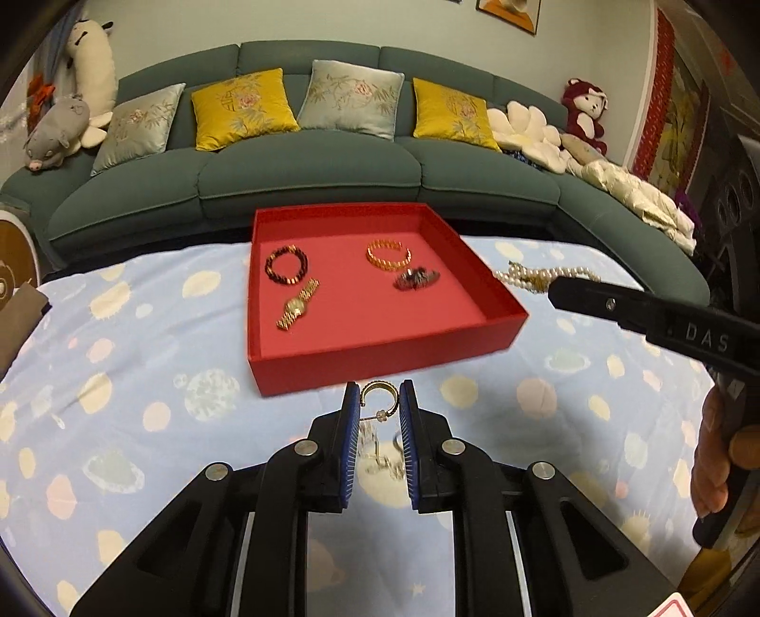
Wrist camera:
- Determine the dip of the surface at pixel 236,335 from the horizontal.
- 0°
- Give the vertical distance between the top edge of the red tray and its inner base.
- 1.9 inches
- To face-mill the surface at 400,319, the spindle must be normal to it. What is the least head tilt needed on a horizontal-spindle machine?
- 89°
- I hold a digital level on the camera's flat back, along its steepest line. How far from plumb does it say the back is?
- 42°
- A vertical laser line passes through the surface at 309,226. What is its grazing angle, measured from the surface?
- 4°
